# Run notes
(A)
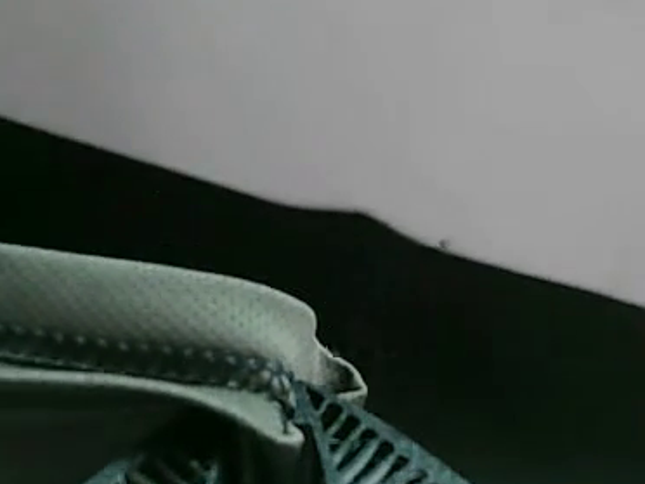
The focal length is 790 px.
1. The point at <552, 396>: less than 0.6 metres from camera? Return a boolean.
True
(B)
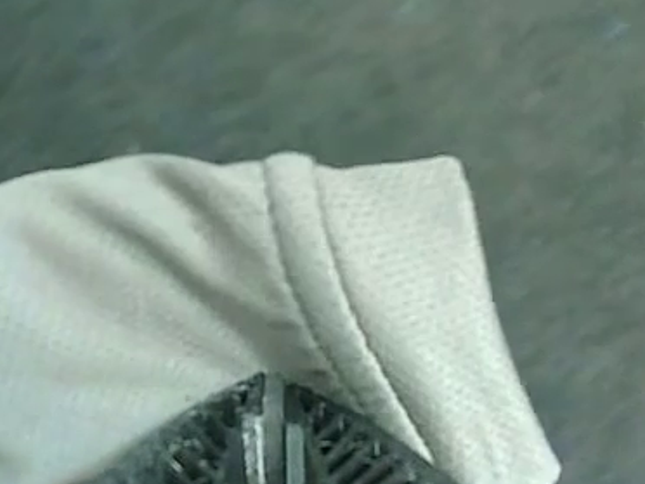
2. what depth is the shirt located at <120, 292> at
Its depth is about 0.127 metres.
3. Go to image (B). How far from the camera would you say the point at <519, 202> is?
Depth: 0.125 metres.
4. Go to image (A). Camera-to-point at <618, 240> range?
The depth is 0.460 metres.
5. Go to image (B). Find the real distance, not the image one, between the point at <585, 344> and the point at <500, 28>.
0.052 metres or so.
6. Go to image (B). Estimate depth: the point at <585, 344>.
The camera is 0.127 metres from the point at <585, 344>.
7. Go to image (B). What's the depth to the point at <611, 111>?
Approximately 0.123 metres.
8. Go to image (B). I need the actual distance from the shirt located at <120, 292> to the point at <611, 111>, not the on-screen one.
Just about 0.082 metres.
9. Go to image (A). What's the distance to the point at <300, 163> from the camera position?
Roughly 0.431 metres.
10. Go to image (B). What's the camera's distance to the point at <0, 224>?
The point at <0, 224> sits about 0.125 metres away.
